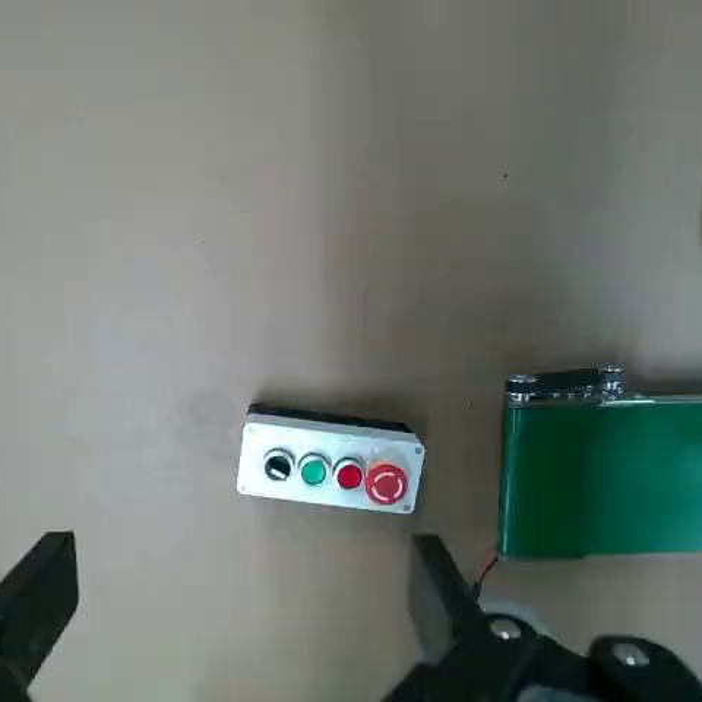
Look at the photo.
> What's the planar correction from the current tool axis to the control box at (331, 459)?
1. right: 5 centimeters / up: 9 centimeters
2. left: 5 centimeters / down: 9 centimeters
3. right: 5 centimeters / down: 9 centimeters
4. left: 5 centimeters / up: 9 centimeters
3. right: 5 centimeters / down: 9 centimeters
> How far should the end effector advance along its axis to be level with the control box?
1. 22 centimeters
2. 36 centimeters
2. 36 centimeters
